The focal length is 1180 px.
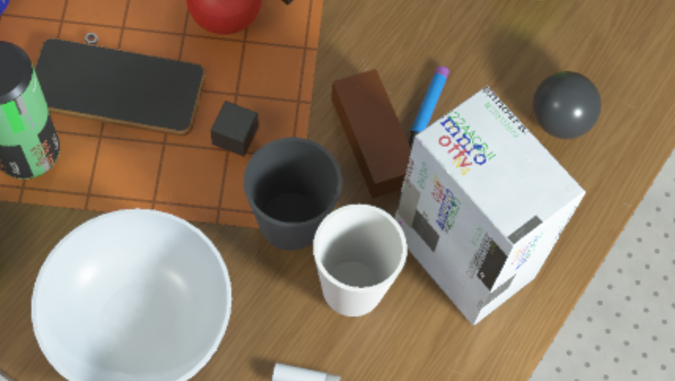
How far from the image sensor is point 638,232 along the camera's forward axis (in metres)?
1.920

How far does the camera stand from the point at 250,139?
0.972 meters

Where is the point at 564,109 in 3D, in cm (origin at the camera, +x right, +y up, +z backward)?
(18.3, 6.6, -95.2)

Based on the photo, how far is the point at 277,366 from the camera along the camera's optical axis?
2.929 feet

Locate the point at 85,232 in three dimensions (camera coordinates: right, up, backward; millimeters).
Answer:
(-190, -31, -898)

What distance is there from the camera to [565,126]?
0.958 m

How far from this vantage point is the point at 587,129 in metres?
0.967

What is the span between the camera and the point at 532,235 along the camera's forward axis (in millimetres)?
784

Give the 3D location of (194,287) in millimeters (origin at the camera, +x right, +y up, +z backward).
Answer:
(-110, -74, -917)

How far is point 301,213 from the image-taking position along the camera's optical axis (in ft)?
3.127

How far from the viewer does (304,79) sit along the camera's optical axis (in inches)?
39.66

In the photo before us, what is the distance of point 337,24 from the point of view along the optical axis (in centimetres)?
103.2
